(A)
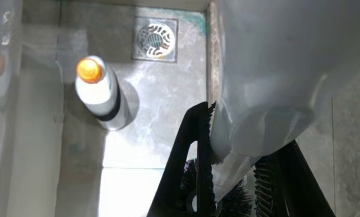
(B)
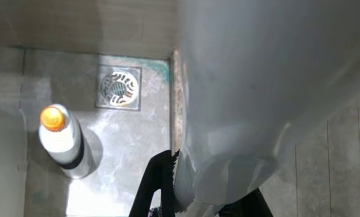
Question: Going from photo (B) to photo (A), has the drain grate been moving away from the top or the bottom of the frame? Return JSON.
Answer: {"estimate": "the bottom"}

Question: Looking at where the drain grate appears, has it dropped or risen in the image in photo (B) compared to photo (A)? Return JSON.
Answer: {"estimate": "dropped"}

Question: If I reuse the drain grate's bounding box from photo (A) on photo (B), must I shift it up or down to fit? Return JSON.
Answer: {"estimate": "down"}

